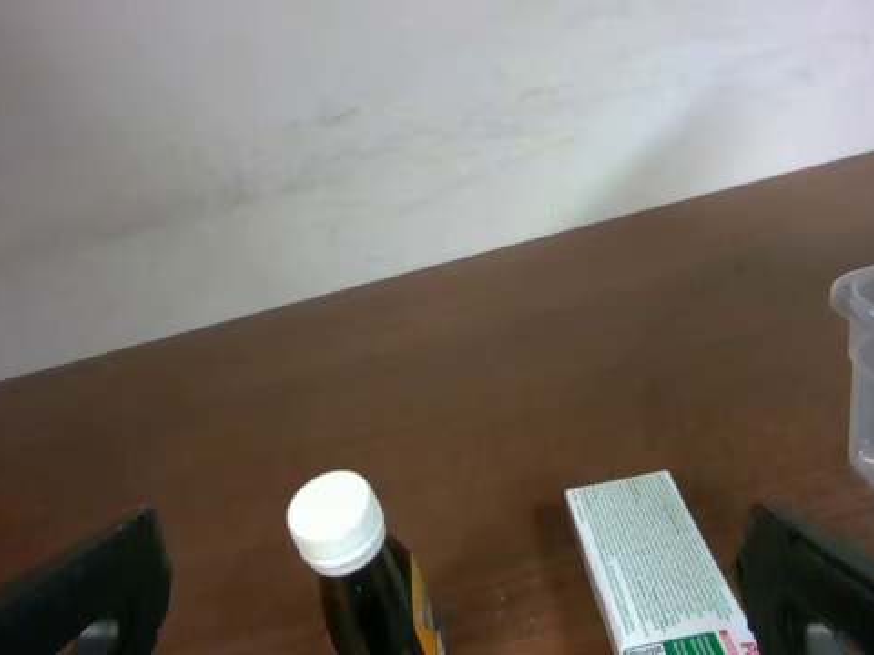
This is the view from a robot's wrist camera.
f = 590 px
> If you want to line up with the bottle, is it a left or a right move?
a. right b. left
b. left
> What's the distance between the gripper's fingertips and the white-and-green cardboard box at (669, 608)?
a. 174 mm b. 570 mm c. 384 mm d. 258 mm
a. 174 mm
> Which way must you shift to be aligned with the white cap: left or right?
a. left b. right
a. left
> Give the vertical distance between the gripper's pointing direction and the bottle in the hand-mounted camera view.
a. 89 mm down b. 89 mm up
a. 89 mm down
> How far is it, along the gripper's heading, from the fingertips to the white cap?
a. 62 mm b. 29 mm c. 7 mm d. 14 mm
a. 62 mm
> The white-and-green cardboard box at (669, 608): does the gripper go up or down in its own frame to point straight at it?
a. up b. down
b. down
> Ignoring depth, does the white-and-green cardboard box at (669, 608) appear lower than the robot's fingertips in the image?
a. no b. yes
b. yes
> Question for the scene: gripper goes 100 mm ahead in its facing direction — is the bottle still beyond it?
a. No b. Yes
a. No
